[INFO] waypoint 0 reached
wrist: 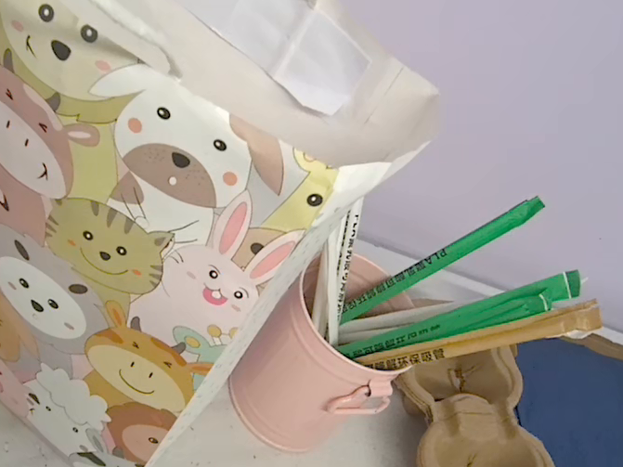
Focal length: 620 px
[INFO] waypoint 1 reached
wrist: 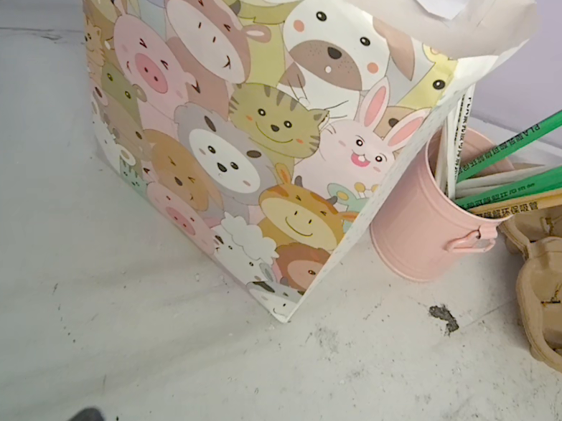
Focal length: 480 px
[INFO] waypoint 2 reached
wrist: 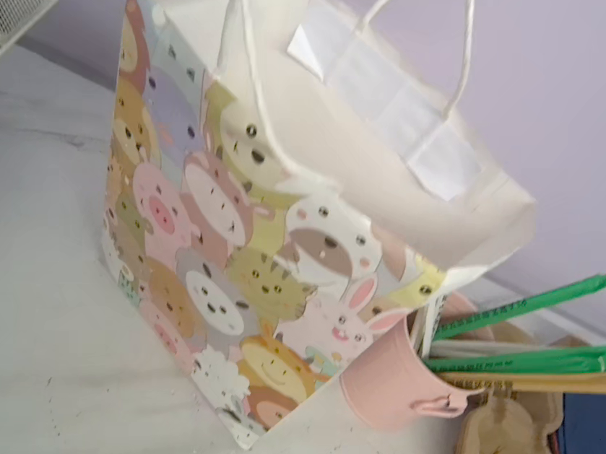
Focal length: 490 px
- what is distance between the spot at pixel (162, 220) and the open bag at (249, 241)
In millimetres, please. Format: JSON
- {"value_mm": 80}
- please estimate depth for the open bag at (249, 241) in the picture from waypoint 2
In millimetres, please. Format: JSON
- {"value_mm": 260}
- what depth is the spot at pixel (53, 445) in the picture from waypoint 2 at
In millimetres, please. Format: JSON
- {"value_mm": 346}
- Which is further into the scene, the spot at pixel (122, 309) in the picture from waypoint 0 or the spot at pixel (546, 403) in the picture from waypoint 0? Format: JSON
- {"value": "spot at pixel (546, 403) in the picture from waypoint 0"}
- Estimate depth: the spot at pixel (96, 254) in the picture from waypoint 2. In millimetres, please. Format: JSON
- {"value_mm": 442}
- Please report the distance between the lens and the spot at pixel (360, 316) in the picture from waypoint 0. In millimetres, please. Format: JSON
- {"value_mm": 461}
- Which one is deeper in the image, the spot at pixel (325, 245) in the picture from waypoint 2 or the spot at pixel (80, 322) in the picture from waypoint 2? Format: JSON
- {"value": "spot at pixel (80, 322) in the picture from waypoint 2"}
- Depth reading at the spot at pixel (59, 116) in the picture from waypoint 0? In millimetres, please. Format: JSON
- {"value_mm": 217}
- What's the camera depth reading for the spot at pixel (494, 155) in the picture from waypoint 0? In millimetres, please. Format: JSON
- {"value_mm": 651}
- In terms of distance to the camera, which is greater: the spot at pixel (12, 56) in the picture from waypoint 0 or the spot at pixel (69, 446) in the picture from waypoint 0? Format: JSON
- {"value": "spot at pixel (69, 446) in the picture from waypoint 0"}
